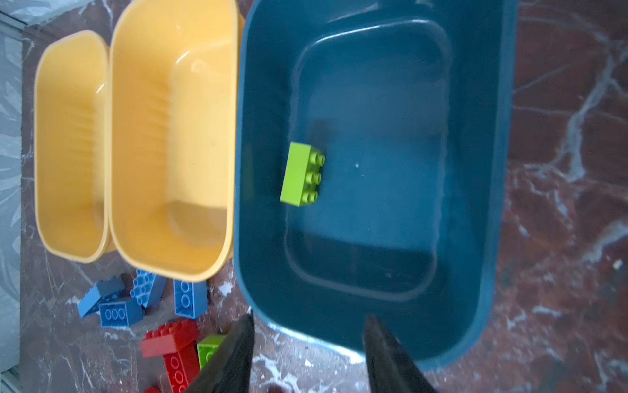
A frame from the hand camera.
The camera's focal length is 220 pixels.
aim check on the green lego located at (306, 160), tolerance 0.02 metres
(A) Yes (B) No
(B) No
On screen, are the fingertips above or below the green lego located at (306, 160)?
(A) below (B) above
(A) below
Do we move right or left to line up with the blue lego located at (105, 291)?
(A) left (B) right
(A) left
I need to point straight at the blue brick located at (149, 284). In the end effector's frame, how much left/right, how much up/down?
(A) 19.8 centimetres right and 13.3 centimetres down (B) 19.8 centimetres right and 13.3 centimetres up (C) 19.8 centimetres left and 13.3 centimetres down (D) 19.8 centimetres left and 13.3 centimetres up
(C) 19.8 centimetres left and 13.3 centimetres down
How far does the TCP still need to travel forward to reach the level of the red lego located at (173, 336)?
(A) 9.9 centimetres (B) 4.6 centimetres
(A) 9.9 centimetres
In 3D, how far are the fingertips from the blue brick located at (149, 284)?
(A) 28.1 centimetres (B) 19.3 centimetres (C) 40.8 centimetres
(A) 28.1 centimetres
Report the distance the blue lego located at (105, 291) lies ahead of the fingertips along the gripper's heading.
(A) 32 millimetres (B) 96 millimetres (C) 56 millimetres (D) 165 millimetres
(D) 165 millimetres
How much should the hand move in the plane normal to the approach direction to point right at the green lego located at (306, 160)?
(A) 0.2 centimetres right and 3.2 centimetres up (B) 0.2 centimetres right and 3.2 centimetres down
(A) 0.2 centimetres right and 3.2 centimetres up
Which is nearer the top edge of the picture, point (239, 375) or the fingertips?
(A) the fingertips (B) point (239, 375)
(A) the fingertips
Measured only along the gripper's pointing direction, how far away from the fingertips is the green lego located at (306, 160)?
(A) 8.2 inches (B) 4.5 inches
(B) 4.5 inches
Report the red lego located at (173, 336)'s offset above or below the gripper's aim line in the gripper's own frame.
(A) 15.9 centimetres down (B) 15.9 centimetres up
(A) 15.9 centimetres down
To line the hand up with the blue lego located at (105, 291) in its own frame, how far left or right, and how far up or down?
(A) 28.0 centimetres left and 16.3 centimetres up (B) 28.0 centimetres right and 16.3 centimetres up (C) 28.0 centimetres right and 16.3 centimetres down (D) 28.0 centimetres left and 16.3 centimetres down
(D) 28.0 centimetres left and 16.3 centimetres down
